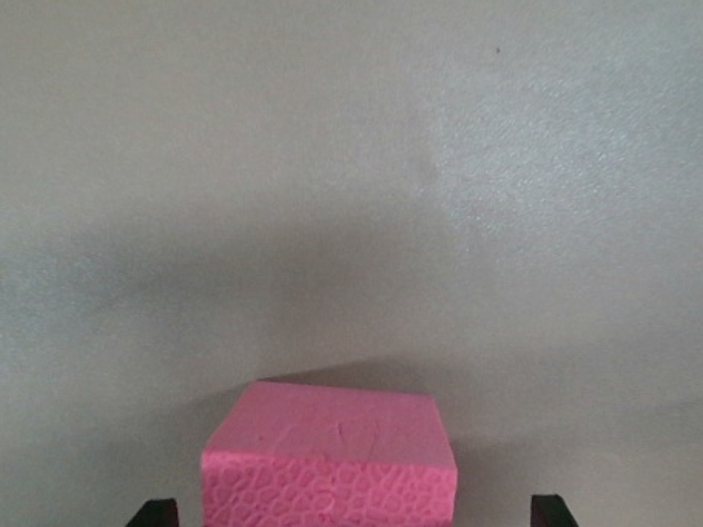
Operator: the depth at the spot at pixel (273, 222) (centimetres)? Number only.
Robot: 19.2
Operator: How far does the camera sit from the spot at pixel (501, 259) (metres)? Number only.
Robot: 0.189
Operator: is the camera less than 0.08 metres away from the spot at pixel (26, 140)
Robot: No
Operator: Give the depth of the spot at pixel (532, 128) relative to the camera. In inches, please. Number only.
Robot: 7.3
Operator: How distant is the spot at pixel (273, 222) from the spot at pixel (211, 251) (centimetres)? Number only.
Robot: 2.2
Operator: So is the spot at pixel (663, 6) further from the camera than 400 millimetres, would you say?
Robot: No
